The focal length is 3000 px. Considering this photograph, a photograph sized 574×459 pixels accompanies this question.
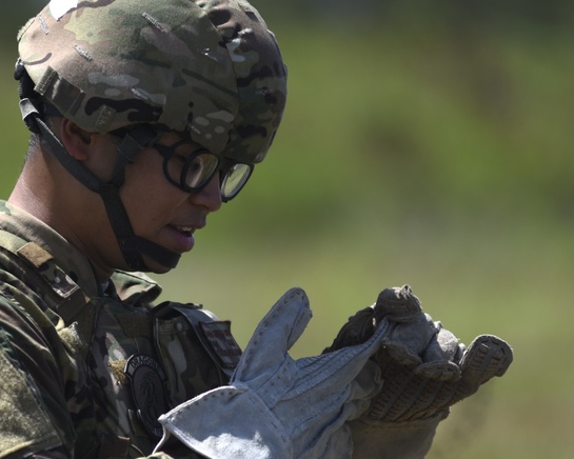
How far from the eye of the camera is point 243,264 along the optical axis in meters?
51.2

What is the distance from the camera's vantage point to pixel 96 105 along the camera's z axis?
5.78m

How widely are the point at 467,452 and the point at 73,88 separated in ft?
55.4

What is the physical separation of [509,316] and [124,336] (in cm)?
3145

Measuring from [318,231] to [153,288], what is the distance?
5081 centimetres

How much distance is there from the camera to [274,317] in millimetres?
5638

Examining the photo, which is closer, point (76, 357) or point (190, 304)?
point (76, 357)

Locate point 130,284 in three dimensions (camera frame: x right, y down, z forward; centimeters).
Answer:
(-33, 12, 640)

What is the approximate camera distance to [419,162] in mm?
62231

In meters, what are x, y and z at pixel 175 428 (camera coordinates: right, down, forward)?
(-0.19, 0.34, 5.12)

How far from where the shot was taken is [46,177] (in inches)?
236

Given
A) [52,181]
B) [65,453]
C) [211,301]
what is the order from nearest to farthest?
[65,453]
[52,181]
[211,301]

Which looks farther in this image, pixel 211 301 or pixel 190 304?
pixel 211 301

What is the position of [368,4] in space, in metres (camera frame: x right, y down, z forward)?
(2.01, -5.56, 74.42)

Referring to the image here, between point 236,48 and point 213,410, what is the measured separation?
97 centimetres

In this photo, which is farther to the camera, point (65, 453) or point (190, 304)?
point (190, 304)

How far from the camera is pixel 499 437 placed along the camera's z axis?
2373cm

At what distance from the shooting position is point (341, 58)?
68873 mm

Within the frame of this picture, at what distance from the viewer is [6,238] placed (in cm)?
560

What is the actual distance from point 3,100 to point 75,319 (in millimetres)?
58650

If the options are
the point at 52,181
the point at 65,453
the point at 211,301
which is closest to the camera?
the point at 65,453

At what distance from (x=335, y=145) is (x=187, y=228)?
2239 inches

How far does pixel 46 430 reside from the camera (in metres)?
4.92
